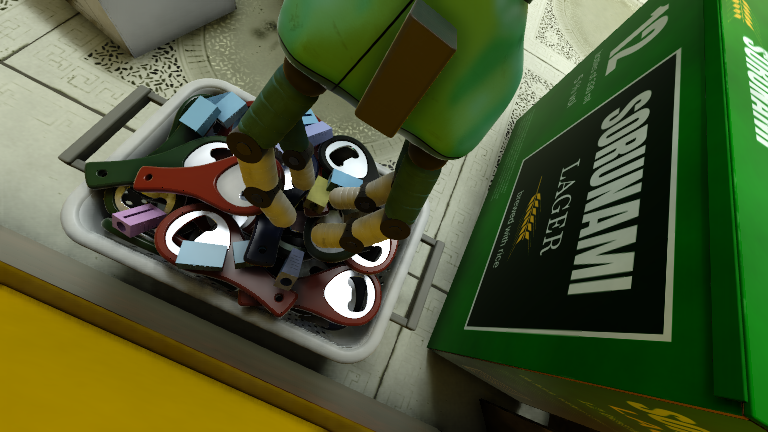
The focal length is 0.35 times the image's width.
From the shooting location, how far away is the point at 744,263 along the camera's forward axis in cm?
11.2

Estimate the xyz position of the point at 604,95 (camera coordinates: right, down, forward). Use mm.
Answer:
(208, -114, 272)

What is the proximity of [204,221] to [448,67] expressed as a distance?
223 millimetres

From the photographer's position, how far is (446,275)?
1.159 ft

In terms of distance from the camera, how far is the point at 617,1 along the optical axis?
72.5 cm

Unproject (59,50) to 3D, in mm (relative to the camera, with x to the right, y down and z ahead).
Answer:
(-358, -183, 317)

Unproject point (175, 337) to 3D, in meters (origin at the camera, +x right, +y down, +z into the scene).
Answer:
(-0.116, 0.068, 0.161)

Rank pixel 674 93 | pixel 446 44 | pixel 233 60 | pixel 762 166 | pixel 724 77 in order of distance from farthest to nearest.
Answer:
pixel 233 60, pixel 674 93, pixel 724 77, pixel 762 166, pixel 446 44

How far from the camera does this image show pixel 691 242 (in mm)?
133

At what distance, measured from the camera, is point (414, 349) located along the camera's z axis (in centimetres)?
31.4

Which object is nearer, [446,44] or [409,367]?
[446,44]

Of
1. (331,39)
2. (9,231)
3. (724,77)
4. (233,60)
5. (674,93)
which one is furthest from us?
(233,60)

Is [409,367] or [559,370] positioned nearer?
[559,370]

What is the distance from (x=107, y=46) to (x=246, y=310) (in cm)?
36.7

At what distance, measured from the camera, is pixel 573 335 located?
161mm

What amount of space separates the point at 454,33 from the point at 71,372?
0.16 m

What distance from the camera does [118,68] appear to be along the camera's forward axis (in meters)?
0.33

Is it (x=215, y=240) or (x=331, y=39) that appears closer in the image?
(x=331, y=39)

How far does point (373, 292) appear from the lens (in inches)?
9.47

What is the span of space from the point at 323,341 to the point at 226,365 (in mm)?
74

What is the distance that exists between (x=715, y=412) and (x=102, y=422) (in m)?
0.19

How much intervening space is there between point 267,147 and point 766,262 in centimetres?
21.7

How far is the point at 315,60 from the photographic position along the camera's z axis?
96 millimetres
